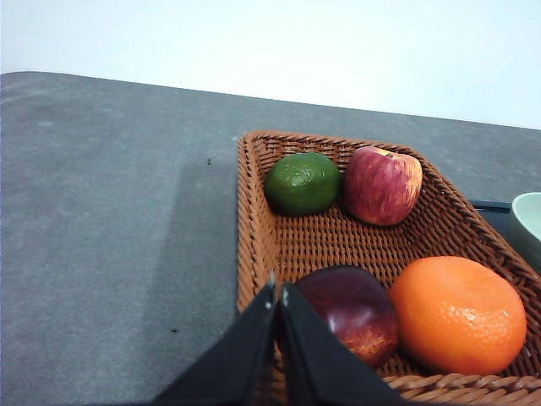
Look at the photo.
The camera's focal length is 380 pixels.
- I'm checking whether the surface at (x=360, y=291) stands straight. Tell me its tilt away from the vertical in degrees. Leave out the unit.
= 80
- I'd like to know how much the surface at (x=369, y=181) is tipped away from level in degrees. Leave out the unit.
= 74
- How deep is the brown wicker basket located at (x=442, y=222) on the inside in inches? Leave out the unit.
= 2.2
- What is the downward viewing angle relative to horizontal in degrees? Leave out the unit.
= 31
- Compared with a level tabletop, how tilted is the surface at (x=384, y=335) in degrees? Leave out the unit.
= 57
